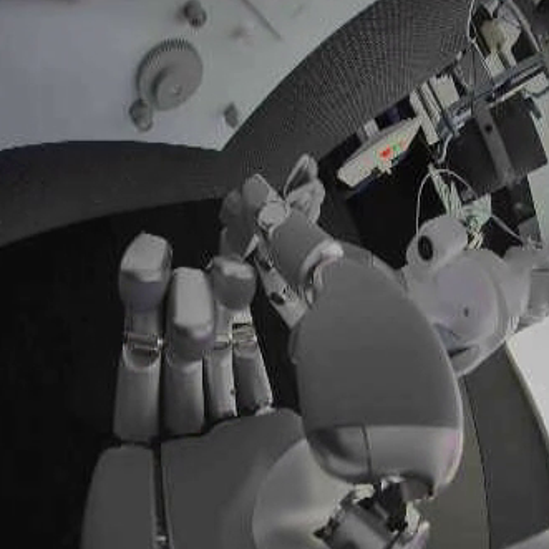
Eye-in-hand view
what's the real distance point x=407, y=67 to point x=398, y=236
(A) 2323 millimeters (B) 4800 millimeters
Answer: A
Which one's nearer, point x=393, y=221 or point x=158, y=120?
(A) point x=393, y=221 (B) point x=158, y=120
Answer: B
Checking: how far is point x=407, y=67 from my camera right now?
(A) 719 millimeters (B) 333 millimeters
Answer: B
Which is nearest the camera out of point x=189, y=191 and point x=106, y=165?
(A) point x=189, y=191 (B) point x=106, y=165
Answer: B
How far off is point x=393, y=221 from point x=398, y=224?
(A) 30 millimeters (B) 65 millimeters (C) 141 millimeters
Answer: B
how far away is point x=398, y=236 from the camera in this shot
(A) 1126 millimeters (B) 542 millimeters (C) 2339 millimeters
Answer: C
